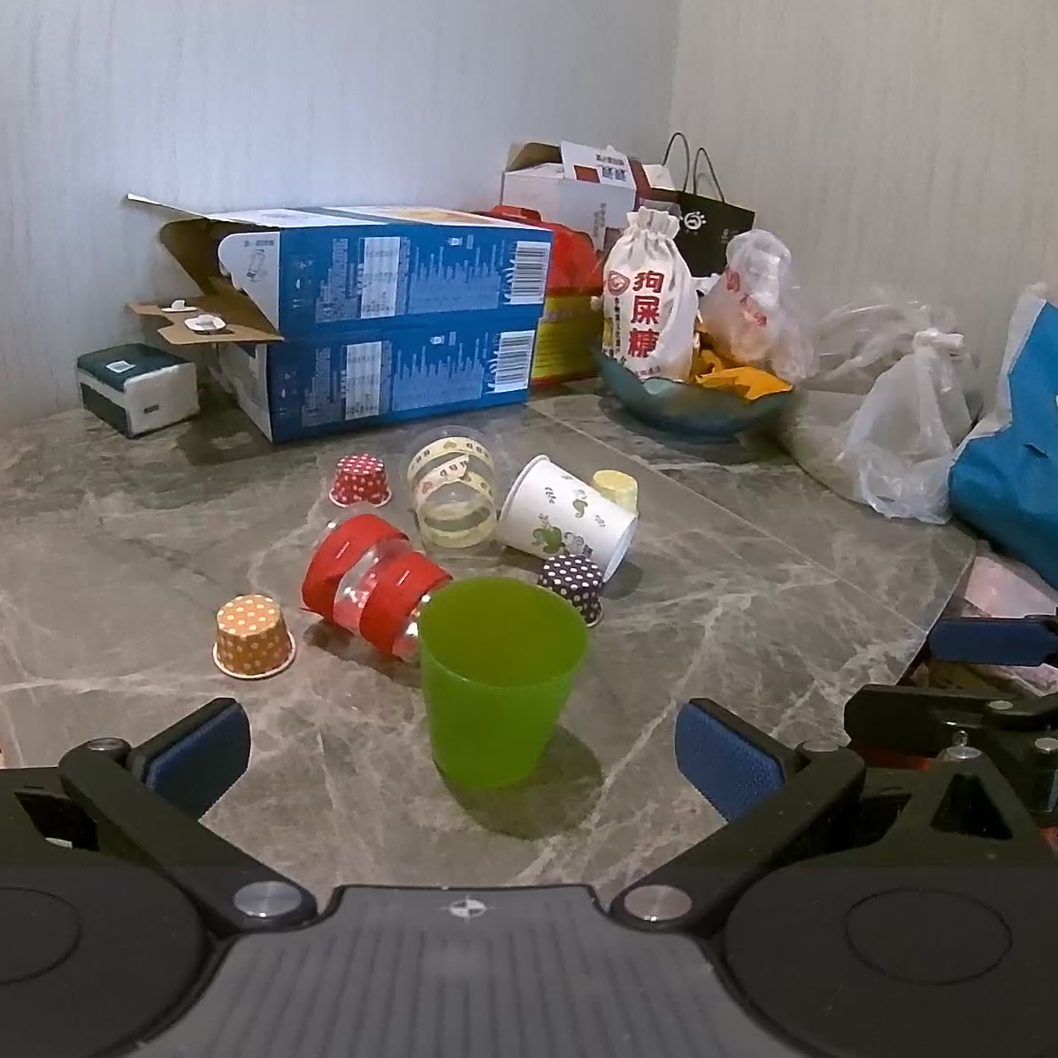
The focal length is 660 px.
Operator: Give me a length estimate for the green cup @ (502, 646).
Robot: about 9.9 cm
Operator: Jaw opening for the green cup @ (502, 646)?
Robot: about 6.1 cm
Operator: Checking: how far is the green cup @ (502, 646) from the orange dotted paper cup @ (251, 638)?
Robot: about 13.7 cm
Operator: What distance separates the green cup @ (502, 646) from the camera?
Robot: about 30.7 cm
